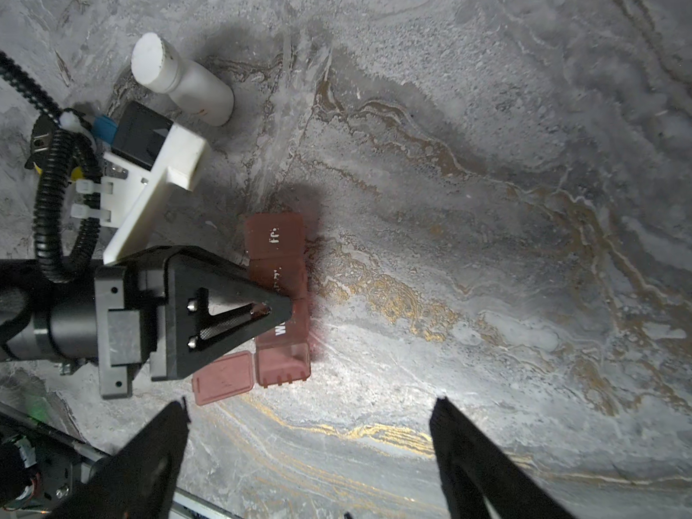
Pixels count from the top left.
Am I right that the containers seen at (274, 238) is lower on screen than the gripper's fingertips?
no

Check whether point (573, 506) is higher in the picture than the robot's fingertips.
no

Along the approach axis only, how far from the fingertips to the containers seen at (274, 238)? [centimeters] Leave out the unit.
12.3

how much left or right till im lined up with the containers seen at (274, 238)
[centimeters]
2.2 to the left

